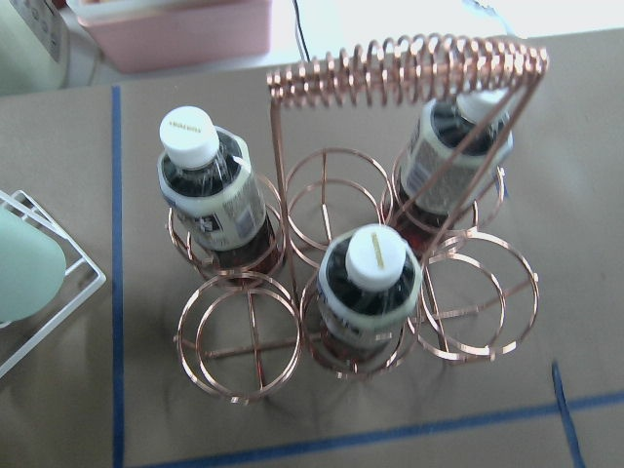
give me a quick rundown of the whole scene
A copper-coloured wire carrier with a coiled handle sits on a table marked with blue lines, with bottles in three of its ring slots. A pale green rounded item sits by white wire framing on the left, and there is a pink container at the top.

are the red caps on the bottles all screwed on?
The bottle caps are white, not red, and all three bottles have one on.

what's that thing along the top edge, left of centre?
a pink container

Which is the far one, the rack at pixel (409, 65) or the spot at pixel (502, 21)? Reply in plain English.
The more distant is the spot at pixel (502, 21).

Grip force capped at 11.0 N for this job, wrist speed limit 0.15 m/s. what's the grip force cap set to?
The grip force cap is 11.0 N.

